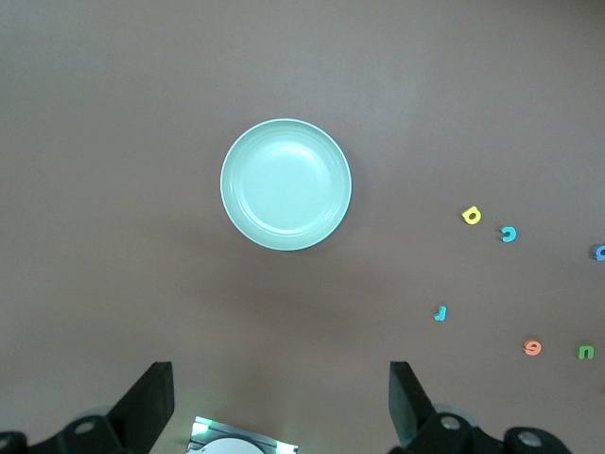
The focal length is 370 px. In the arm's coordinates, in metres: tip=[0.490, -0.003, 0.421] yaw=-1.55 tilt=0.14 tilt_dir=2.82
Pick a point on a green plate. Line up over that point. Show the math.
Green plate: pixel (286, 174)
Spot straight below the gripper: (311, 211)
Gap right in the picture ≈ -0.037 m
Gap up in the picture ≈ 0.058 m
Picture right, in the arm's axes = (cos(yaw), sin(yaw)) = (cos(-1.55), sin(-1.55)) = (0.021, -1.000)
Picture up, in the arm's axes = (-sin(yaw), cos(yaw)) = (1.000, 0.021)
Move = gap right × picture right + gap up × picture up = -0.037 × (0.021, -1.000) + 0.058 × (1.000, 0.021) = (0.057, 0.038) m
Target = tip + move = (0.490, -0.003) + (0.057, 0.038) = (0.547, 0.035) m
Distance to move = √(0.057² + 0.038²) = 0.069 m
Lined up already (within 0.02 m)? 0.069 ≥ 0.02, so no
